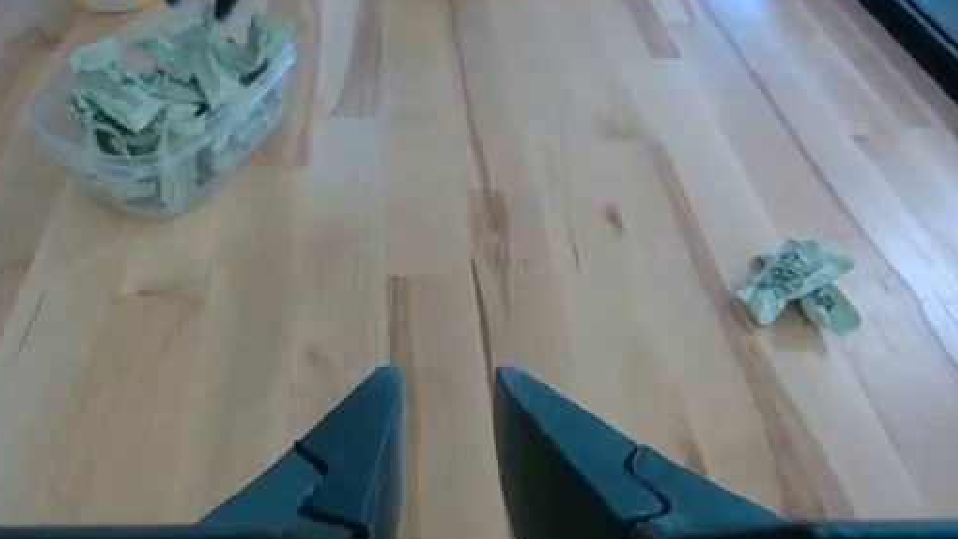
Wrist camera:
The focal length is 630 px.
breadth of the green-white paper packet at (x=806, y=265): 2.5 centimeters.
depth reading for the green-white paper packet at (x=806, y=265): 31.1 centimeters.
